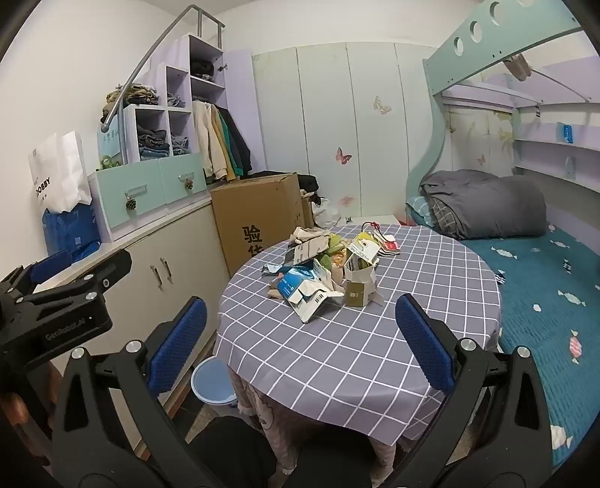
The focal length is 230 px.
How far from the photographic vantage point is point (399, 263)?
460 mm

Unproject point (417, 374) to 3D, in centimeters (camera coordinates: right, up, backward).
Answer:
(13.4, -16.4, -20.5)

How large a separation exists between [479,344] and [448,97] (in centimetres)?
185.1

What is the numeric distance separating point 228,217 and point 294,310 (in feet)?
3.23

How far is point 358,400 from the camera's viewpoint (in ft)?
0.65

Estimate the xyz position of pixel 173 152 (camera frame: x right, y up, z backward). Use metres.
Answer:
(-0.700, 0.436, -1.074)

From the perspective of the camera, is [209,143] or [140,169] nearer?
[140,169]

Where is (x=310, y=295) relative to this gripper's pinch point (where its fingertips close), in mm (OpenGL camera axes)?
(13, -62, -222)

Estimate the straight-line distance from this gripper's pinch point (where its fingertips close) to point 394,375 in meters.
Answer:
0.19

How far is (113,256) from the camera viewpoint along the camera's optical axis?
0.388 ft

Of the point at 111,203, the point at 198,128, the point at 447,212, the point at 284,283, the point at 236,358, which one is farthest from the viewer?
the point at 198,128

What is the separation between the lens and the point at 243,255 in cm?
131.4

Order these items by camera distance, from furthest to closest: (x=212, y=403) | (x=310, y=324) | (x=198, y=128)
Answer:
1. (x=198, y=128)
2. (x=212, y=403)
3. (x=310, y=324)

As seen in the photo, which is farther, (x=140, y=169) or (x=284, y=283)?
(x=140, y=169)

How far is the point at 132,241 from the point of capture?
2.354ft

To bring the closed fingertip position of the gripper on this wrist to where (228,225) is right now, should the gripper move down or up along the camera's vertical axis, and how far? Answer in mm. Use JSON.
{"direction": "up", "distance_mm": 77}

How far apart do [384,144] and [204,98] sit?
1479 millimetres

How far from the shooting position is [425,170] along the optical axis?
157.1 centimetres

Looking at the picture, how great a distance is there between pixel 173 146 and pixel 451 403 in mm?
1415

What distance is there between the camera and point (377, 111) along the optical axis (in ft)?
4.98

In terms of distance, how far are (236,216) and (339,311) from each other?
3.278 feet

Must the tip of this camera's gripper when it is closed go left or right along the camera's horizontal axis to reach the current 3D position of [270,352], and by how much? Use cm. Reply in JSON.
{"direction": "left", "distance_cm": 4.3}

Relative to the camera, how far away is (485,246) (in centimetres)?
95.3

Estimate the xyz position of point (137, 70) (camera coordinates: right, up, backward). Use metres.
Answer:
(-0.822, 0.809, -0.722)

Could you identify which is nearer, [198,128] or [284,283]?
[284,283]

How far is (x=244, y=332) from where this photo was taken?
0.33 metres

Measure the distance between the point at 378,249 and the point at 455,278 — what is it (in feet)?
0.57
